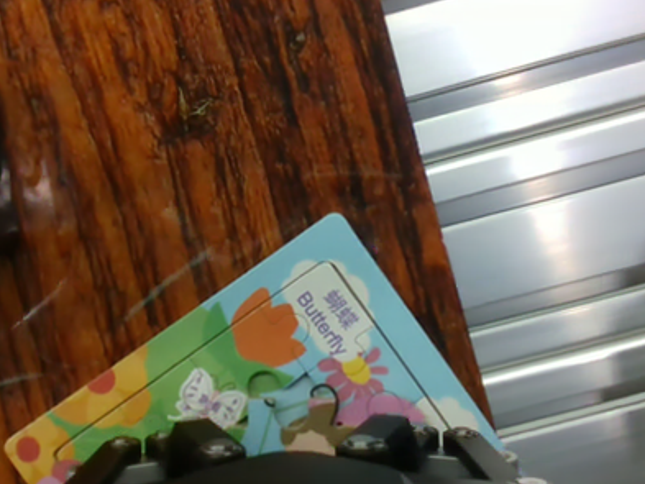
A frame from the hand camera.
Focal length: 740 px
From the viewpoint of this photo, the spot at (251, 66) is 26.4 centimetres away.
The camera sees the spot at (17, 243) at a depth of 26.7 centimetres.
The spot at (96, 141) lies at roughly 26.5 centimetres from the camera.
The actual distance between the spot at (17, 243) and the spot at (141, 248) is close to 4.5 centimetres.
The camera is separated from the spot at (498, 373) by 27.6 centimetres.
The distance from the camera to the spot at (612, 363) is 27.6 centimetres.
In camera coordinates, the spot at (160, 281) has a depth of 26.9 centimetres.
